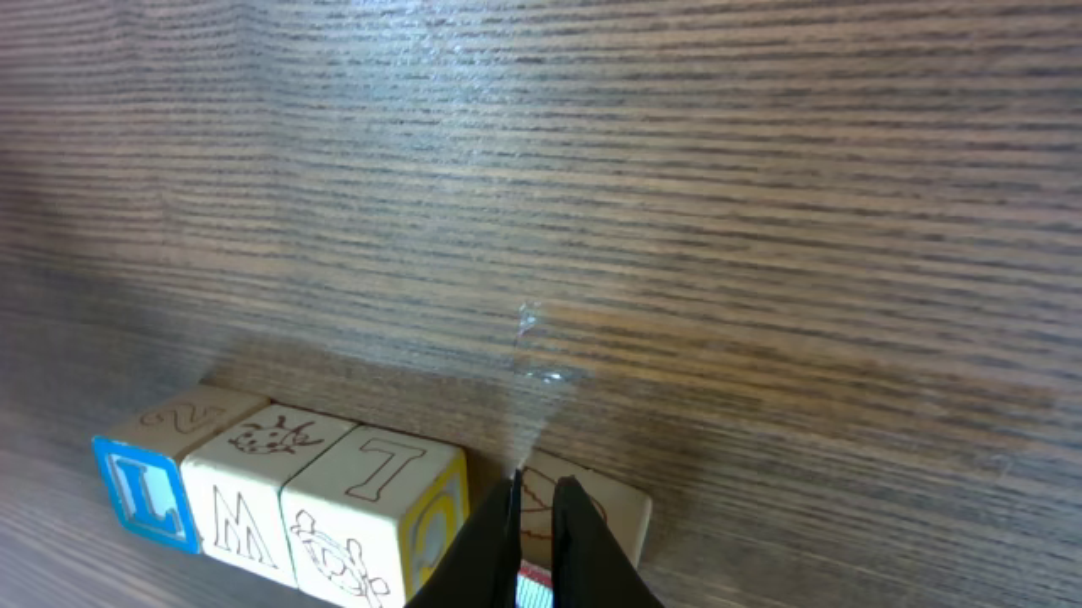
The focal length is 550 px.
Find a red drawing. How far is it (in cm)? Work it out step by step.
Position in the image: (190, 414)
Edge pixels: (141, 418), (217, 418)
Span in pixels = 217 − 141 = 76 px
Actual span ≈ 2.0 cm
Depth = focal length × actual span / span in pixels = 550 × 2.0 / 76 = 14.5 cm
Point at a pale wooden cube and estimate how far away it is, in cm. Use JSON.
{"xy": [239, 470], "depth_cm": 12.1}
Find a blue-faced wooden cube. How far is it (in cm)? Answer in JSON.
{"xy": [141, 453], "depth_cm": 12.8}
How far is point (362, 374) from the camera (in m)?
0.135
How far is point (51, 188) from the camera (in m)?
0.157
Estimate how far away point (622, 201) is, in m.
0.099
